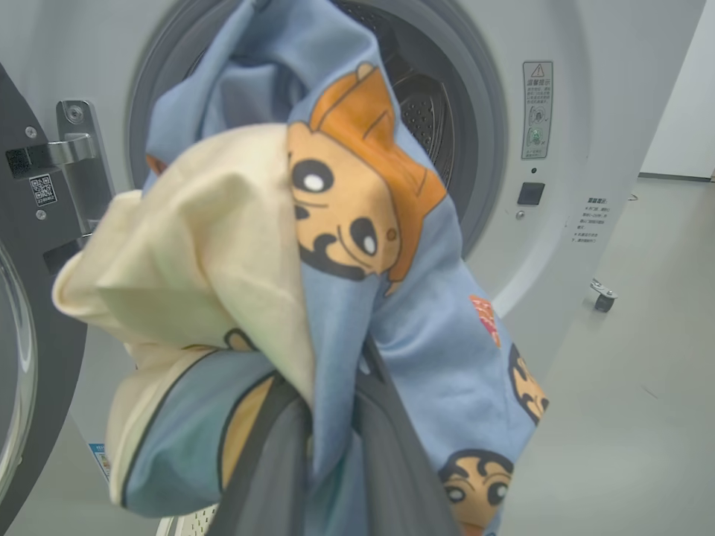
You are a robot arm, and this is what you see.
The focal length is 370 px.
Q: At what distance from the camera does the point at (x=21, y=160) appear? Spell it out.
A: twenty-three centimetres
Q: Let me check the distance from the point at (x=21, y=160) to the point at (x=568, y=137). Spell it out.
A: forty-four centimetres
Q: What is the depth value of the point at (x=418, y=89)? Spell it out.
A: thirty-three centimetres
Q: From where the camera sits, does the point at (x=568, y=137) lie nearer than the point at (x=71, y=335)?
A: no
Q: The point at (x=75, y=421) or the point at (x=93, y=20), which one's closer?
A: the point at (x=93, y=20)
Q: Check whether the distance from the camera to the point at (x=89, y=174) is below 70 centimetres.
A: yes
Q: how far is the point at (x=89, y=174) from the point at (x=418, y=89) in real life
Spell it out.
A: twenty-nine centimetres
